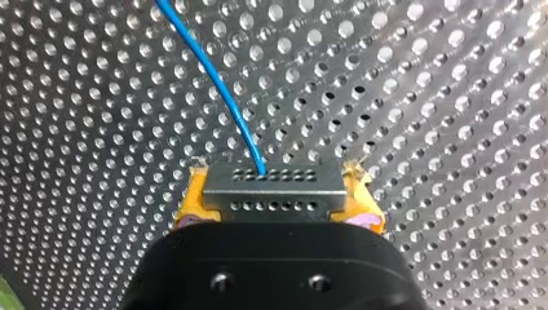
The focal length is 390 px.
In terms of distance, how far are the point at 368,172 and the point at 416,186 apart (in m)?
0.035

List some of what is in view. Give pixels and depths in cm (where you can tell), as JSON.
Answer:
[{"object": "grey connector", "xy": [274, 190], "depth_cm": 11.7}, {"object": "blue cable", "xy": [220, 91]}, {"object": "perforated table", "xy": [419, 97], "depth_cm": 24.5}]

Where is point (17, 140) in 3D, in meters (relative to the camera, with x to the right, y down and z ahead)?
(-0.234, -0.017, 0.355)

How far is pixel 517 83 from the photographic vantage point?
22.6cm

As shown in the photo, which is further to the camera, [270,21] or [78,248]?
[78,248]

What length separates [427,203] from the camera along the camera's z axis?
0.925 ft

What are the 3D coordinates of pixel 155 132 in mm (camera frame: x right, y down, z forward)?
(-95, -22, 313)

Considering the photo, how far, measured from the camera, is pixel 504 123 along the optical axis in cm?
23.9

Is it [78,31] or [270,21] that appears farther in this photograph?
[78,31]

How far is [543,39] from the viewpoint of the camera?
212 mm

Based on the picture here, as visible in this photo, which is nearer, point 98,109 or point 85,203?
point 98,109

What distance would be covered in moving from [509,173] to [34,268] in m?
0.491

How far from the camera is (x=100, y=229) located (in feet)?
1.270

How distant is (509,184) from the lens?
25.7cm

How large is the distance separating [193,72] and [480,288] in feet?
0.902

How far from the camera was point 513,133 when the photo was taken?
0.241m

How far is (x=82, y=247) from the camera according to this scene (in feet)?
1.343

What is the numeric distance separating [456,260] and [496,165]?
0.281 ft
